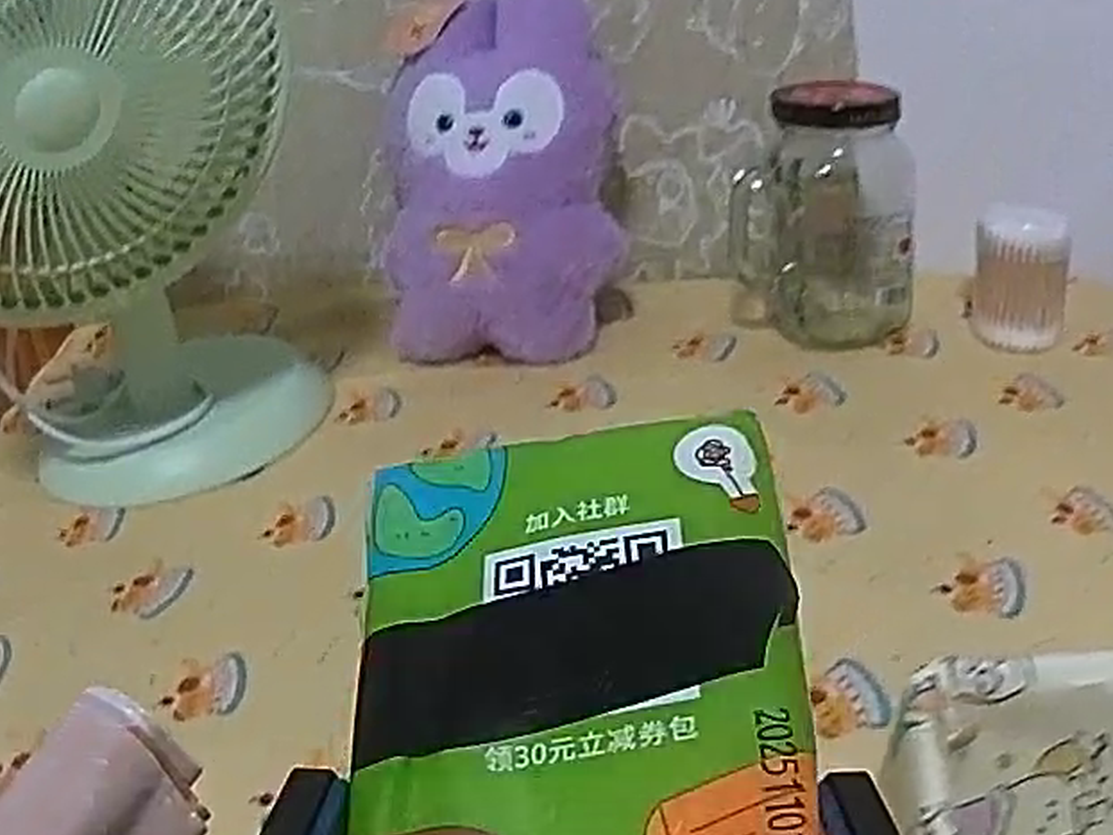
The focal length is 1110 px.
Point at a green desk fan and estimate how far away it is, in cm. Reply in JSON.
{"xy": [45, 68], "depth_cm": 37.8}
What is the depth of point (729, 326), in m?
0.643
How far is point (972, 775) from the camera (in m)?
0.241
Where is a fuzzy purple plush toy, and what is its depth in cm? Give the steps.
Pixel: (501, 117)
Endpoints: (394, 171), (605, 171)
Size in pixels = 605 - 394 = 211 px
Actual size ≈ 12.0 cm
Distance from the camera = focal length × actual size / size in pixels = 1110 × 12.0 / 211 = 63.1 cm
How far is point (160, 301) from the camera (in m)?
0.553
